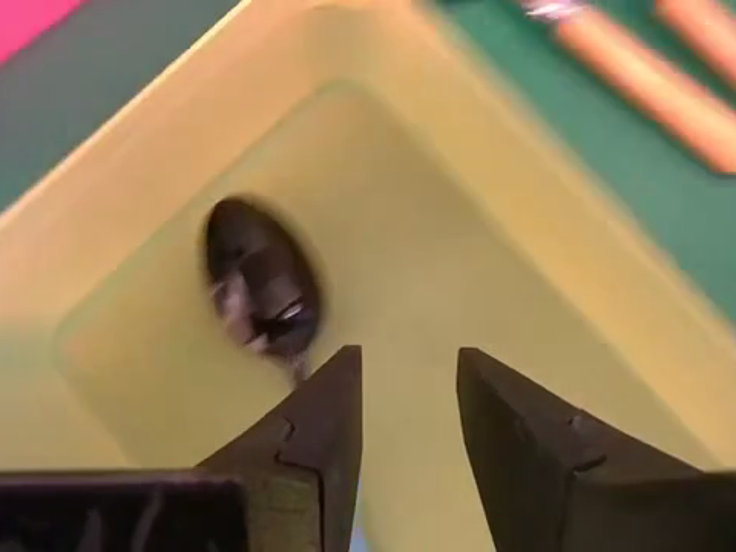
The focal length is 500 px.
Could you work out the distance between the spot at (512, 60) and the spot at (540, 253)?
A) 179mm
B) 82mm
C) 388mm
B)
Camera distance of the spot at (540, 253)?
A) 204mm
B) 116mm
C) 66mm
A)
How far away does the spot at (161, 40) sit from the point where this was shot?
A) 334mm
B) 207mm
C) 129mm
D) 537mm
B)
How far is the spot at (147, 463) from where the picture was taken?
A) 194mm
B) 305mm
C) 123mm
A)
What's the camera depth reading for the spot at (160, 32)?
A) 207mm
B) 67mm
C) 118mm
A)
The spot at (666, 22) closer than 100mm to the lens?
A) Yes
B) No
B)
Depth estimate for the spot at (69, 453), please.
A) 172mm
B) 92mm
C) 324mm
A)
